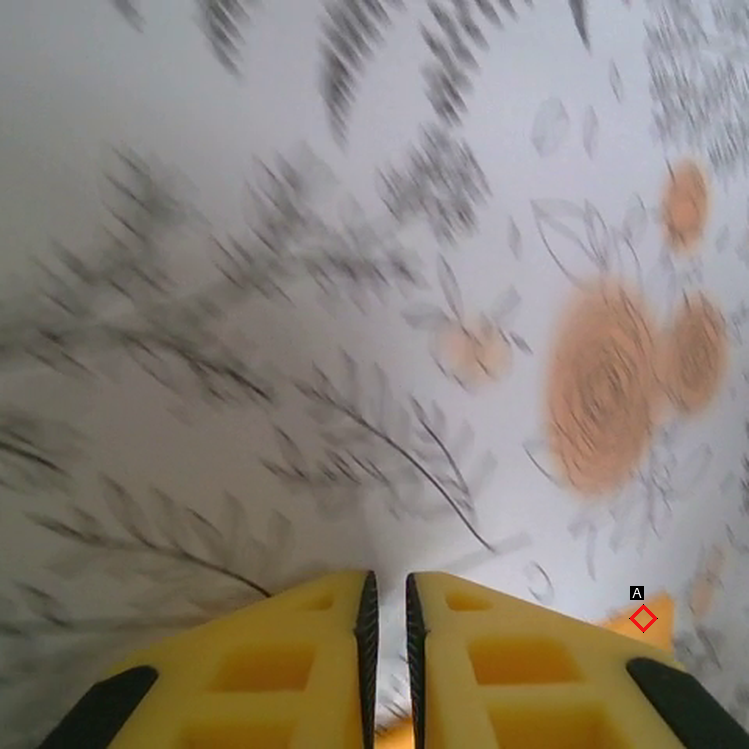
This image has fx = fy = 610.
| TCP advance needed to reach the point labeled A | 0.040 meters |
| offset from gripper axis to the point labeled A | right by 0.064 meters, down by 0.049 meters |
